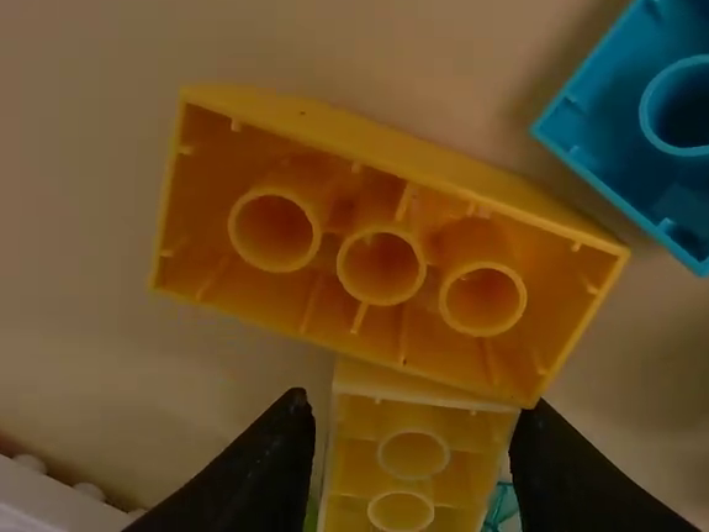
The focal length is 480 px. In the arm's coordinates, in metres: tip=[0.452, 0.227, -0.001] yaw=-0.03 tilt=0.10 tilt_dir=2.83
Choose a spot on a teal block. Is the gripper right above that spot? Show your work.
Teal block: pixel (617, 88)
Going straight down, the gripper lands at: (407, 415)
Error right in the picture ≈ 0.031 m
Error up in the picture ≈ 0.062 m
Picture right, in the arm's axes = (cos(yaw), sin(yaw)) = (cos(-0.03), sin(-0.03)) = (1.000, -0.030)
Picture up, in the arm's axes = (-sin(yaw), cos(yaw)) = (0.030, 1.000)
Move = error right × picture right + error up × picture up = 0.031 × (1.000, -0.030) + 0.062 × (0.030, 1.000) = (0.033, 0.061) m
New position = tip + move = (0.452, 0.227) + (0.033, 0.061) = (0.485, 0.288) m
Length of the move = √(0.033² + 0.061²) = 0.069 m
Lined up (within 0.02 m)? 0.069 ≥ 0.02, so no
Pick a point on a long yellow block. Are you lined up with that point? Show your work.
Long yellow block: pixel (371, 147)
Going straight down, the gripper lands at: (407, 415)
Error right in the picture ≈ -0.005 m
Error up in the picture ≈ 0.055 m
Picture right, in the arm's axes = (cos(yaw), sin(yaw)) = (cos(-0.03), sin(-0.03)) = (1.000, -0.030)
Picture up, in the arm's axes = (-sin(yaw), cos(yaw)) = (0.030, 1.000)
Move = error right × picture right + error up × picture up = -0.005 × (1.000, -0.030) + 0.055 × (0.030, 1.000) = (-0.003, 0.055) m
New position = tip + move = (0.452, 0.227) + (-0.003, 0.055) = (0.449, 0.282) m
Length of the move = √((-0.003)² + 0.055²) = 0.055 m
Lined up (within 0.02 m)? 0.055 ≥ 0.02, so no
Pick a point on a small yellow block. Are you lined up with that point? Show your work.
Small yellow block: pixel (354, 483)
Going straight down, the gripper lands at: (407, 415)
Error right in the picture ≈ -0.009 m
Error up in the picture ≈ -0.007 m
Picture right, in the arm's axes = (cos(yaw), sin(yaw)) = (cos(-0.03), sin(-0.03)) = (1.000, -0.030)
Picture up, in the arm's axes = (-sin(yaw), cos(yaw)) = (0.030, 1.000)
Move = error right × picture right + error up × picture up = -0.009 × (1.000, -0.030) + (-0.007) × (0.030, 1.000) = (-0.009, -0.007) m
New position = tip + move = (0.452, 0.227) + (-0.009, -0.007) = (0.443, 0.220) m
Length of the move = √((-0.009)² + (-0.007)²) = 0.011 m
Lined up (within 0.02 m)? 0.011 < 0.02, so yes
